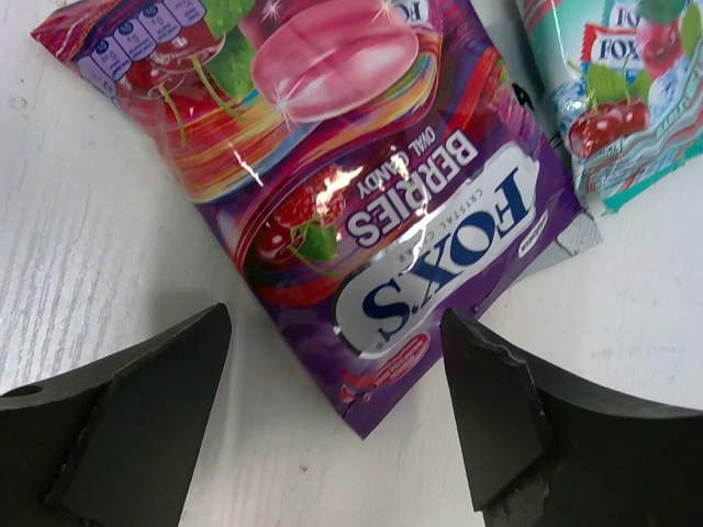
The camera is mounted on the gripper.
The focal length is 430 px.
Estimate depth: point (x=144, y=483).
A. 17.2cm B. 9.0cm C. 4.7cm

B

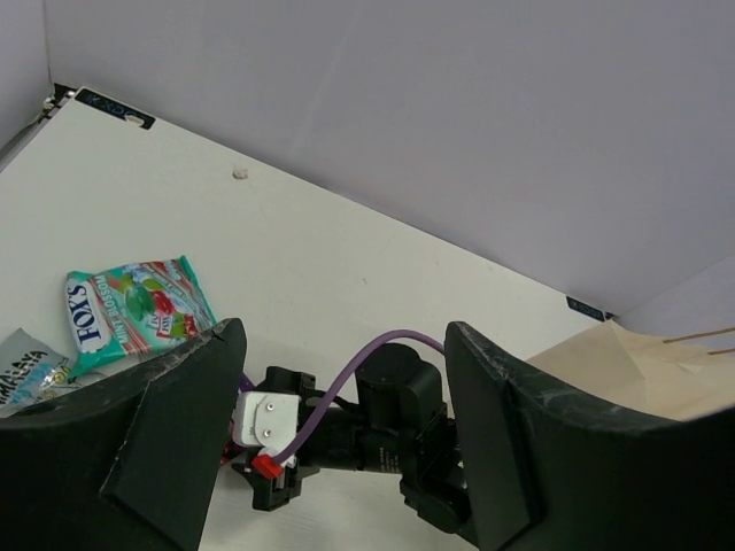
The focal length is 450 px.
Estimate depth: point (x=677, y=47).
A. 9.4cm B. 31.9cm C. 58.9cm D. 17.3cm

C

